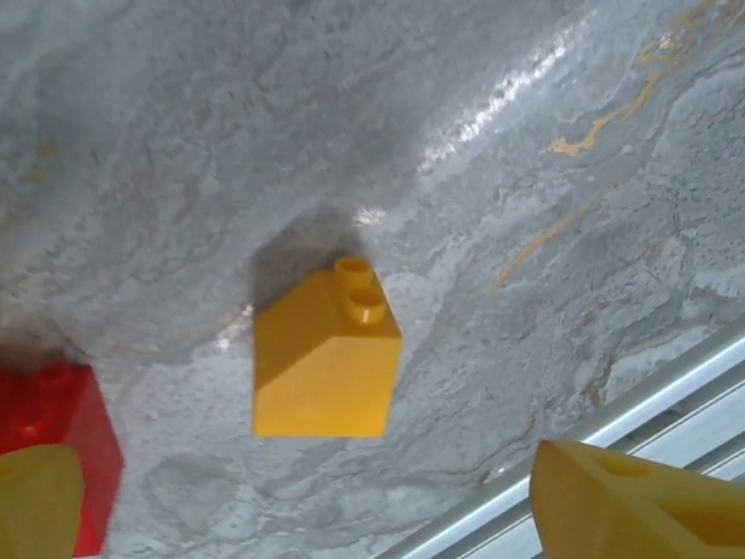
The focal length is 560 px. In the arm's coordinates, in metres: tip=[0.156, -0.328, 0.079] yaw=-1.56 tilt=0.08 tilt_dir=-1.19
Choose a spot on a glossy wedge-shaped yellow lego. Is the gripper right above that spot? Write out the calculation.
Glossy wedge-shaped yellow lego: at (325, 363)
Going straight down, the gripper lands at: (292, 357)
Offset right in the picture ≈ 0.007 m
Offset up in the picture ≈ -0.001 m
Picture right, in the arm's axes = (cos(yaw), sin(yaw)) = (cos(-1.56), sin(-1.56)) = (0.011, -1.000)
Picture up, in the arm's axes = (-sin(yaw), cos(yaw)) = (1.000, 0.011)
Move = offset right × picture right + offset up × picture up = 0.007 × (0.011, -1.000) + (-0.001) × (1.000, 0.011) = (-0.001, -0.007) m
New position = tip + move = (0.156, -0.328) + (-0.001, -0.007) = (0.155, -0.335) m
Distance to move = √((-0.001)² + (-0.007)²) = 0.007 m
Lined up (within 0.02 m)? 0.007 < 0.02, so yes
